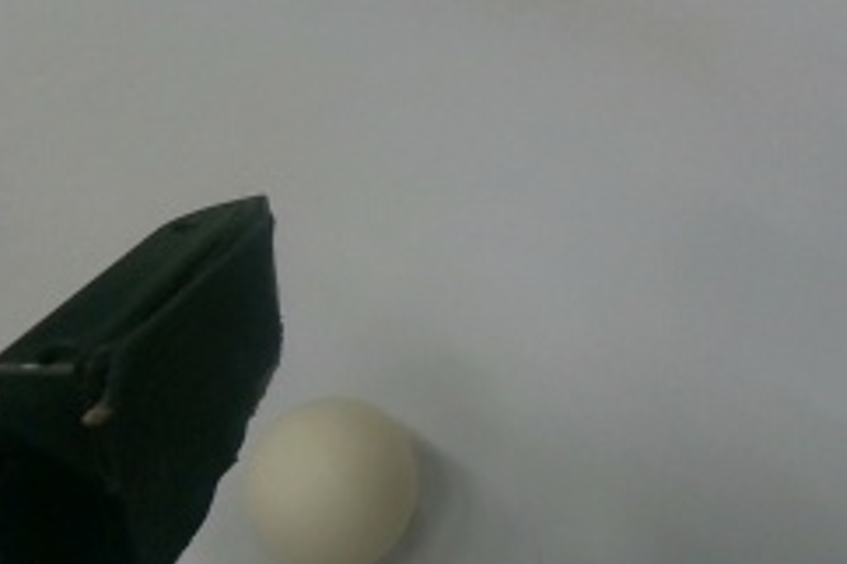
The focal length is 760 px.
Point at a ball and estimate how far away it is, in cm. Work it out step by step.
Position in the image: (330, 488)
Opposite edges: (261, 442), (405, 534)
Apparent size = sqrt((405 - 261)^2 + (534 - 442)^2) = 171 px
Real size: about 4.0 cm
Distance from the camera = focal length * real size / apparent size = 760 * 4.0 / 171 = 17.8 cm
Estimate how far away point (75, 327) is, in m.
0.065
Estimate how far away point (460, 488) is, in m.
0.203
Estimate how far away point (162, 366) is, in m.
0.067
